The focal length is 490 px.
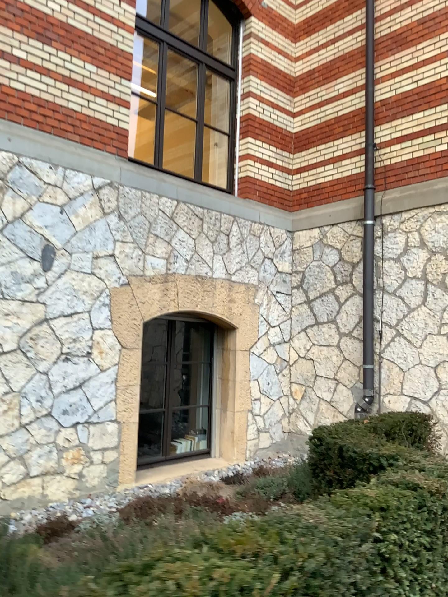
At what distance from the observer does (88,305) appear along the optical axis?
441cm

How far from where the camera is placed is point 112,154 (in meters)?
4.75

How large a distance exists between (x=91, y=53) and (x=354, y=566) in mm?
4732

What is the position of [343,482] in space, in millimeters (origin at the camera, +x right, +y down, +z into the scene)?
(740, 1178, 3051)

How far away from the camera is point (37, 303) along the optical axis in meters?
4.09

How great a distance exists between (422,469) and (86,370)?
296 cm

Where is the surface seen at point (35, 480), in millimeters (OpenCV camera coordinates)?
(-1522, 1525, 4000)

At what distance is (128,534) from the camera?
272 centimetres

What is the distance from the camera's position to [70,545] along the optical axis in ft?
9.76

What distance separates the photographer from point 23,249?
4.05 metres

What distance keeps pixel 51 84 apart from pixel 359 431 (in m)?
3.84

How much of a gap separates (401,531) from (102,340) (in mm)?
3203

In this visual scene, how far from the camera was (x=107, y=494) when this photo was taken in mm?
4320

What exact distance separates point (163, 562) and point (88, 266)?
3413 millimetres

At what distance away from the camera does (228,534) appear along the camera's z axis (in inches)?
58.7

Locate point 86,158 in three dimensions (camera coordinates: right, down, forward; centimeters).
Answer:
(-125, -122, 452)

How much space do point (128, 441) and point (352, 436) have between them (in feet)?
7.64

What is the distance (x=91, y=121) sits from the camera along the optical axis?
4.63m
